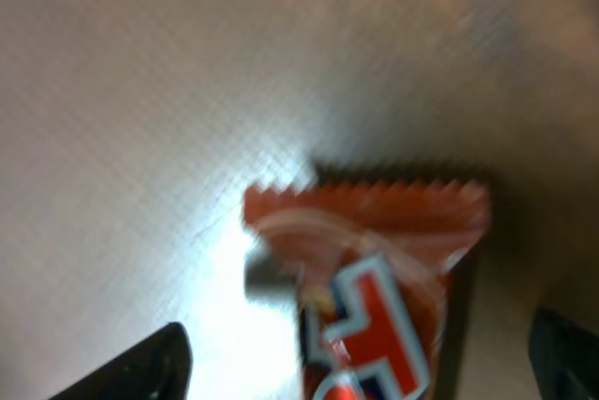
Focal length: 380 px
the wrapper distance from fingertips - 1 inch
